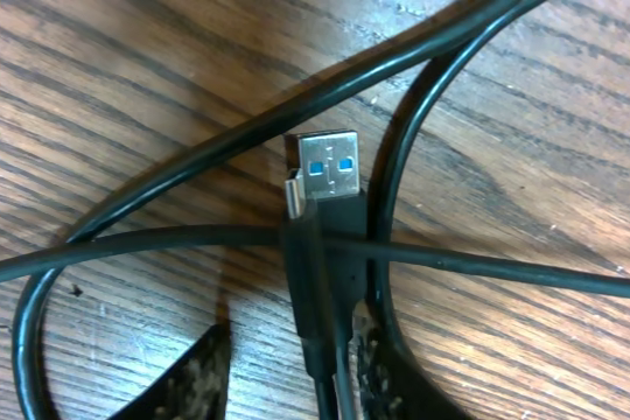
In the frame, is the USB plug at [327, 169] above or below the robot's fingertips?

In the frame, the USB plug at [327, 169] is above the robot's fingertips.

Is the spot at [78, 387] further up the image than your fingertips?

No.

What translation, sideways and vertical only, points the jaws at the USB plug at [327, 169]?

It needs 7 millimeters to the right and 45 millimeters up.

